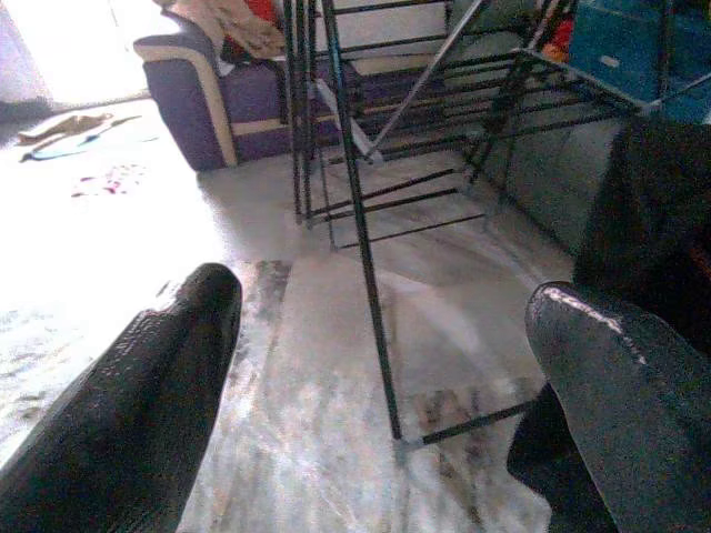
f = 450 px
Input: depth of the surface at x=173, y=398
Give it in cm. Just the number.
Output: 6.6
Input: depth of the surface at x=622, y=319
Give it in cm. Just the number.
Output: 7.5
Input: depth of the surface at x=233, y=465
Give it in cm. Just the number.
Output: 81.5
Input: depth of the surface at x=61, y=282
Give it in cm. Just the number.
Output: 121.7
Input: depth of the surface at x=153, y=418
Give it in cm. Just the number.
Output: 6.1
Input: depth of the surface at x=424, y=400
Give it in cm. Just the number.
Output: 89.8
Input: Report the point-to-point distance between the surface at x=233, y=465 and the surface at x=61, y=282. Give it in cm. Just the number.
Output: 77.2
